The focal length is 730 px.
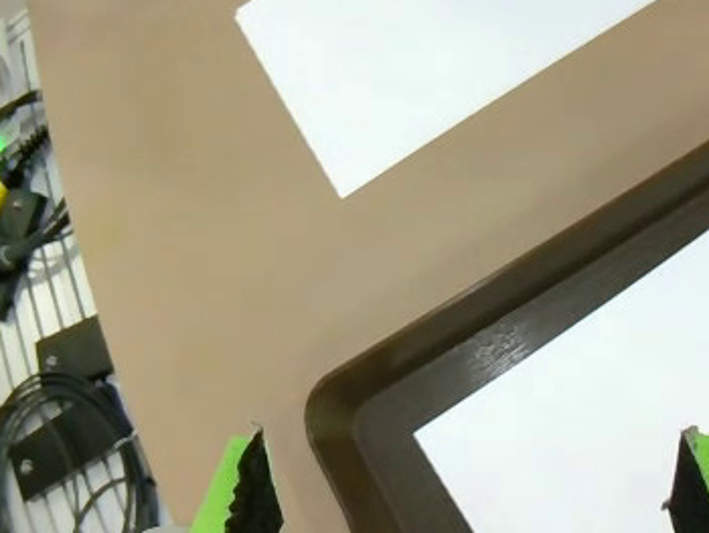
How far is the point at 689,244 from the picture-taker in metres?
0.41

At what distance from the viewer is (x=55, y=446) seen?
2.226ft

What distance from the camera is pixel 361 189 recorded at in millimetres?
501

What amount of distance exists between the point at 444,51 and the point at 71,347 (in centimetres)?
46.9

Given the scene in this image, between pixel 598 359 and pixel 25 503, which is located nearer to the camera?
pixel 598 359

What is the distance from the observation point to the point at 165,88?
0.59 metres

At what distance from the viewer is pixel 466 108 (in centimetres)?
49.4

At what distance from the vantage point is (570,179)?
45.3 cm

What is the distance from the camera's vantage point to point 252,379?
1.589 feet

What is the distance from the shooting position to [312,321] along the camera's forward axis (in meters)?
0.48

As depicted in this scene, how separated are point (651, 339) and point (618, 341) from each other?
1.9cm

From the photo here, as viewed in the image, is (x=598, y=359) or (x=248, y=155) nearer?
(x=598, y=359)

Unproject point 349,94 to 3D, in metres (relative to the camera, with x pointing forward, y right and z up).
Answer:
(0.529, -0.005, 0.126)

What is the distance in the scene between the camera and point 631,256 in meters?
0.42

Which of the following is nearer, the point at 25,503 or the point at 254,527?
the point at 254,527

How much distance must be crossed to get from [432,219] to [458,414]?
13.0cm

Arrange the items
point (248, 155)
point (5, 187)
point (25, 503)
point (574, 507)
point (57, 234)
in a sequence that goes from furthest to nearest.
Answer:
point (5, 187) → point (57, 234) → point (25, 503) → point (248, 155) → point (574, 507)

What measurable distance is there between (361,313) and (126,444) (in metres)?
0.32

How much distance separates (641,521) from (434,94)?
31.6 centimetres

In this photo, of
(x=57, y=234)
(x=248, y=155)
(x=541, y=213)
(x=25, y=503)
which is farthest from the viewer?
(x=57, y=234)

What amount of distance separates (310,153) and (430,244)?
0.385 ft

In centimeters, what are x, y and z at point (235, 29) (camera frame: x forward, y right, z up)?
(58.8, -10.3, 19.6)

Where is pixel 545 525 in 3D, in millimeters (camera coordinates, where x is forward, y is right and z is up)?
(389, 105, -149)
